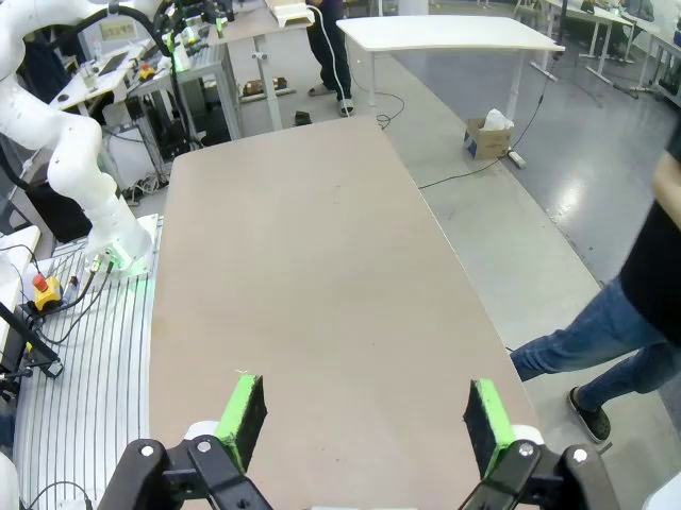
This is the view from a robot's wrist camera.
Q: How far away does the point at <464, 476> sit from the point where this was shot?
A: Looks like 18.3 in.
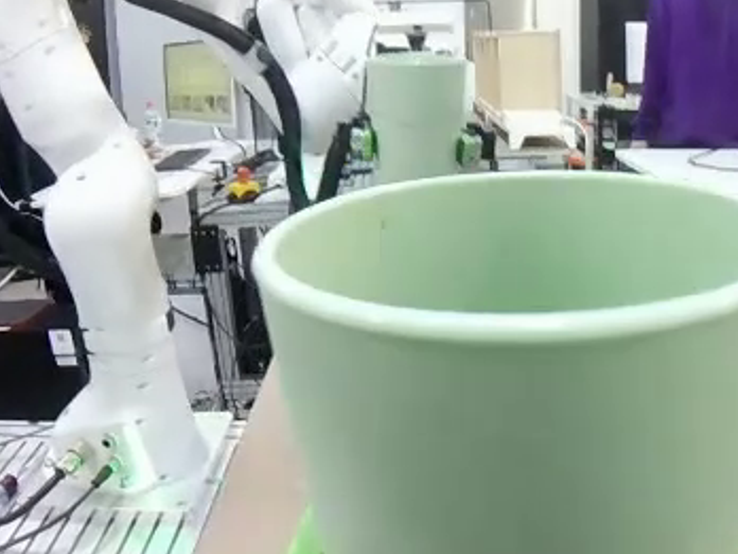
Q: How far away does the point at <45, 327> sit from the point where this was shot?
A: Looks like 82.5 in.
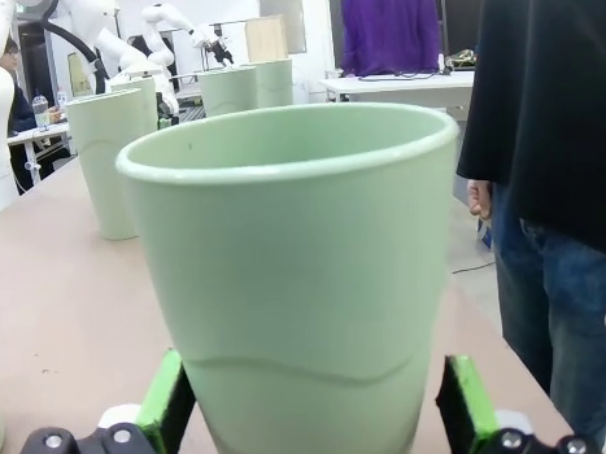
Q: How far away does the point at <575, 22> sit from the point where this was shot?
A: Looks like 15.6 in.
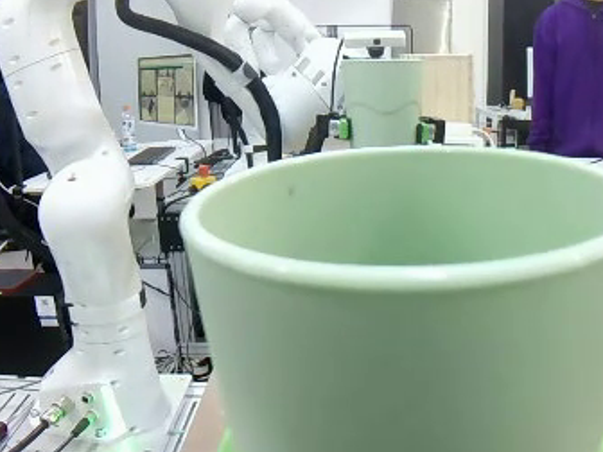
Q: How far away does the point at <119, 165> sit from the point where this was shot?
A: Looks like 33.5 in.
